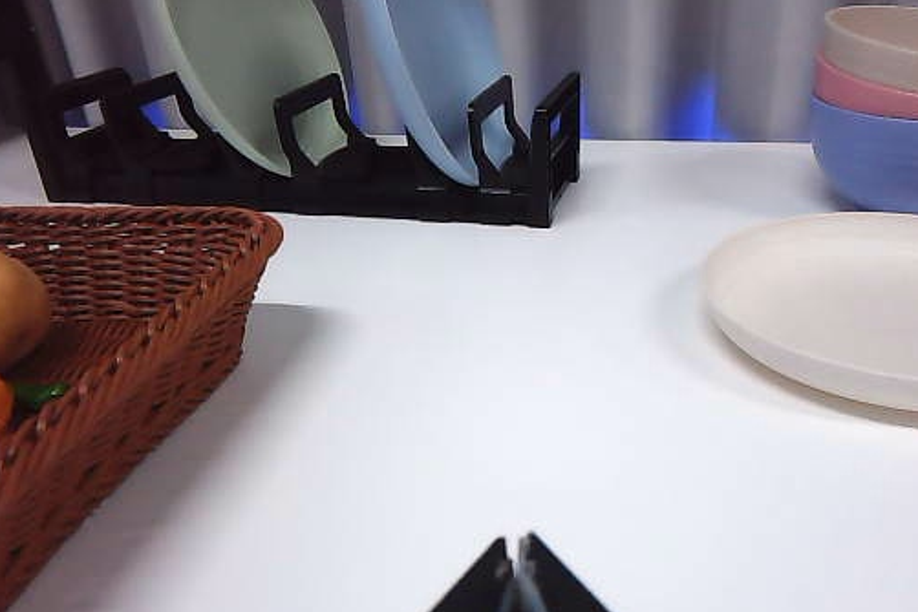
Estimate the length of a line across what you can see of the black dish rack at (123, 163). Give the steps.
Real size: about 40.6 cm
Opposite edges: (31, 144), (578, 150)
Apparent size = sqrt((578 - 31)^2 + (150 - 144)^2) = 547 px
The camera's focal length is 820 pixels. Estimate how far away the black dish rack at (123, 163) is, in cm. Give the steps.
Distance from the camera = focal length * real size / apparent size = 820 * 40.6 / 547 = 60.9 cm
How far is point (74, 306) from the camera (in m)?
0.42
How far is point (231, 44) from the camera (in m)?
0.59
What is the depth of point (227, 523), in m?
0.31
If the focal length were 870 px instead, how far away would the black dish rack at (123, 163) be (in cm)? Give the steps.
Distance from the camera = focal length * real size / apparent size = 870 * 40.6 / 547 = 64.6 cm
